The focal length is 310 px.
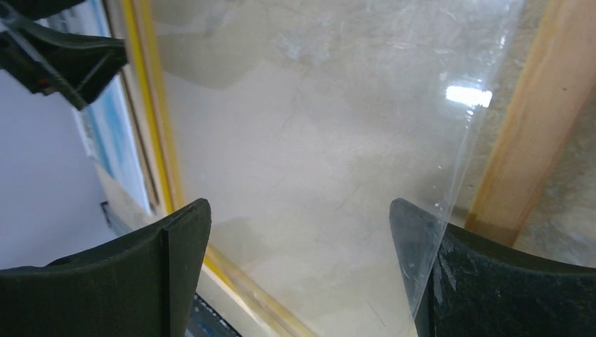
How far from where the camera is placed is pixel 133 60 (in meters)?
0.30

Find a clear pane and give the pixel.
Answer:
[316, 175]

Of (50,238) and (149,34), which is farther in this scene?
(50,238)

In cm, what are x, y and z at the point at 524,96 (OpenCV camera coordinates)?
(8.1, -2.8, 11.0)

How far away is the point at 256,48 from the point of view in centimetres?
19.5

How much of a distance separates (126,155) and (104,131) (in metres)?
0.08

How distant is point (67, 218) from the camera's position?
0.69 m

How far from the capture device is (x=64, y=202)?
0.67 metres

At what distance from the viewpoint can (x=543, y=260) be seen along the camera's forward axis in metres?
0.08

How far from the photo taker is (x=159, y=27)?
0.878ft

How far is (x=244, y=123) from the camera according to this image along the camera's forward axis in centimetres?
23.2

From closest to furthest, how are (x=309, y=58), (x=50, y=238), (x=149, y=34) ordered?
(x=309, y=58)
(x=149, y=34)
(x=50, y=238)

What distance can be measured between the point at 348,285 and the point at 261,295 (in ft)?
0.43

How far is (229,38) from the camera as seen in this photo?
21.0cm

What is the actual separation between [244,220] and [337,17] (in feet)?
0.64

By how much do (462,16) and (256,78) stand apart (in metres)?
0.13

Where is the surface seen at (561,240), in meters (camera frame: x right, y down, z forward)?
(0.101, 0.026, 0.118)

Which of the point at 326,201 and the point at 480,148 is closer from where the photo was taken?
the point at 480,148
